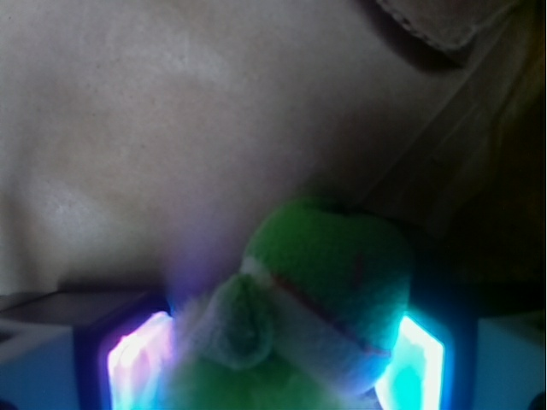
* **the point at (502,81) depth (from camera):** 4.7 cm
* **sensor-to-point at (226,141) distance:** 4.6 cm
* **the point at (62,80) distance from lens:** 4.3 cm
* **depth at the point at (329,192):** 4.9 cm
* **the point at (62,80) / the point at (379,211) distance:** 5.9 cm
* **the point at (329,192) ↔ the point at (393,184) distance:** 1.2 cm
